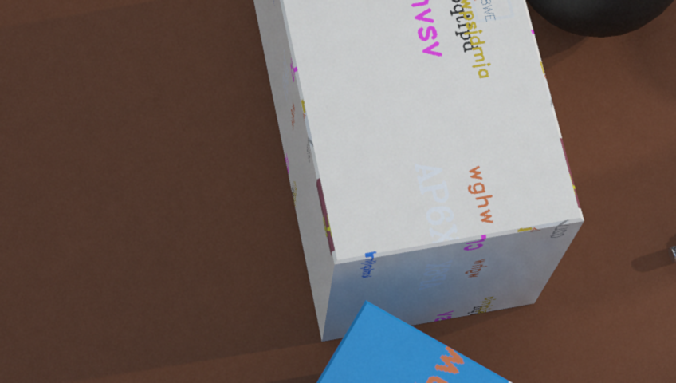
- depth of the surface at column 391, row 157: 0.396 metres.
- spatial distance the surface at column 207, row 62 to the surface at column 605, row 27: 0.123 metres.
- sensor-to-surface at column 330, row 23 distance: 0.408 metres.
- the surface at column 207, row 62 depth estimate: 0.486 metres.
